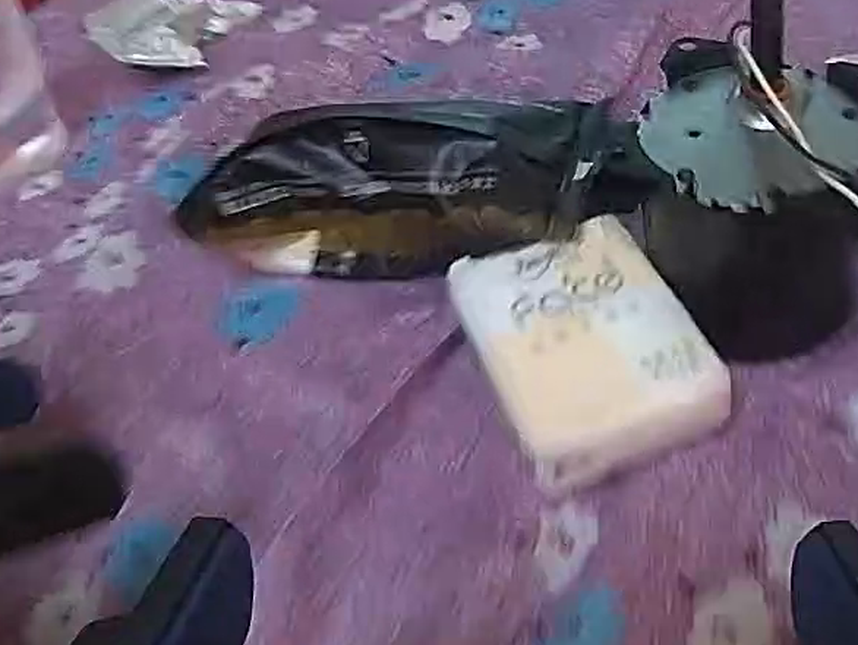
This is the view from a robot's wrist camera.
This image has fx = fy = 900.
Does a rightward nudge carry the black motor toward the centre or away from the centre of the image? away from the centre
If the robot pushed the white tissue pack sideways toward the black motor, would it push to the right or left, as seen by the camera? right
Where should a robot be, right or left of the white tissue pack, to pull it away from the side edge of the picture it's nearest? left
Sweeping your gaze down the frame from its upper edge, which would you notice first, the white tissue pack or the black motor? the black motor
